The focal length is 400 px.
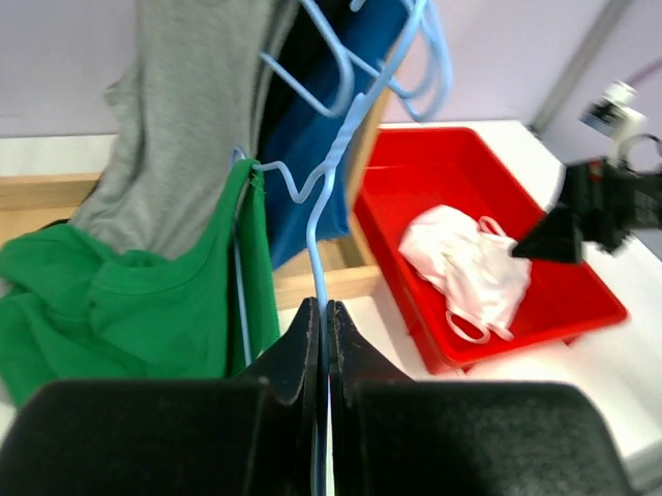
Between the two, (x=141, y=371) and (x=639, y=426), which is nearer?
(x=141, y=371)

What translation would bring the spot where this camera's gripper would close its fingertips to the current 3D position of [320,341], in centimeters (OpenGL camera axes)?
(-0.1, -0.3, 5.0)

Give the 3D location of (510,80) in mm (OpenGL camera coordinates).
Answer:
(400, 386, -897)

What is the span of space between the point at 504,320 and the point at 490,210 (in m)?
0.247

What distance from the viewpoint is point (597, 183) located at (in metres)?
0.391

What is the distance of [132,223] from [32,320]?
0.137 metres

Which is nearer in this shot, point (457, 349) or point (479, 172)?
point (457, 349)

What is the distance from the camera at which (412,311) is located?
1.693 feet

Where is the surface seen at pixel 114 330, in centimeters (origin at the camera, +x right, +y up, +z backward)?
(-19.0, -6.8, -34.8)

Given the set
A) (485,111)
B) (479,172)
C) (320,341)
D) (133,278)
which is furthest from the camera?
(485,111)

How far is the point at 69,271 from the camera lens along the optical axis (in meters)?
0.422

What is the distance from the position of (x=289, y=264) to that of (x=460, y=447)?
1.791 ft

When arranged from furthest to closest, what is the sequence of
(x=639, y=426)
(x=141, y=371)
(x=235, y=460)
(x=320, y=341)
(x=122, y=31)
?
(x=122, y=31), (x=639, y=426), (x=141, y=371), (x=320, y=341), (x=235, y=460)

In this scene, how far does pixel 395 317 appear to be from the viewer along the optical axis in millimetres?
551

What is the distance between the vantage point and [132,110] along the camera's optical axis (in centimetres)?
41.1

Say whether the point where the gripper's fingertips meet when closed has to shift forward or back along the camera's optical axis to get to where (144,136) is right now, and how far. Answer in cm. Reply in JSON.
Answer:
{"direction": "forward", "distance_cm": 26.9}

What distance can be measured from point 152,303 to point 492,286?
0.453 metres

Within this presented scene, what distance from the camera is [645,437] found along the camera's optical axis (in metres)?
0.504

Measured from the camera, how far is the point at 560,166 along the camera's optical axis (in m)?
0.890

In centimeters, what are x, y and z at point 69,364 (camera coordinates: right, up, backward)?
(-24.6, -10.5, -37.3)

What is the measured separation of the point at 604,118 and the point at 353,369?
1.457 ft

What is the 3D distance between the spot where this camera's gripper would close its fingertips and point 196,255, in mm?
189

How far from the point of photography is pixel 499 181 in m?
0.710

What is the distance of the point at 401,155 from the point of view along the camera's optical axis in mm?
755

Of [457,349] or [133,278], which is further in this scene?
[457,349]

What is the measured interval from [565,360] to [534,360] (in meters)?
0.050

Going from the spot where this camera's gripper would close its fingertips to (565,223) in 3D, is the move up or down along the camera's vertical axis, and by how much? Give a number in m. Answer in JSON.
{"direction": "up", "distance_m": 0.048}
